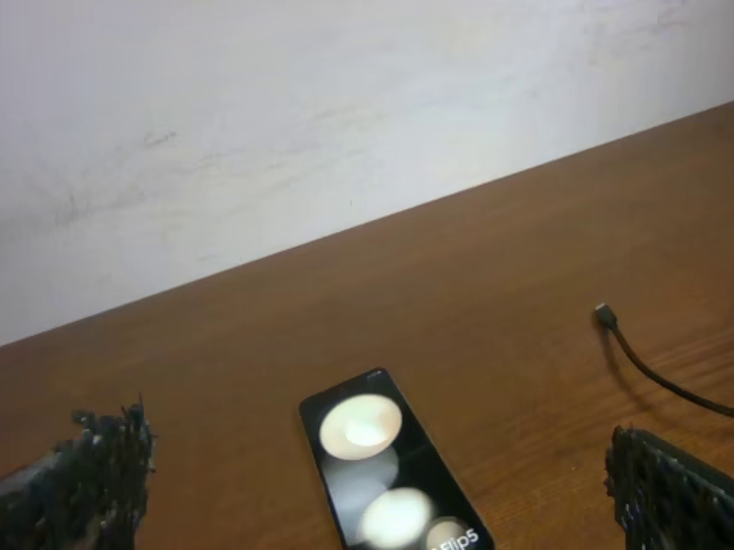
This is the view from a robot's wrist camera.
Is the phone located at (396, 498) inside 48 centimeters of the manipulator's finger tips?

yes

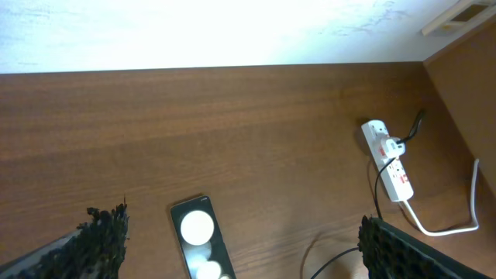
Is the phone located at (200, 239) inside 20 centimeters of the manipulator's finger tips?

no

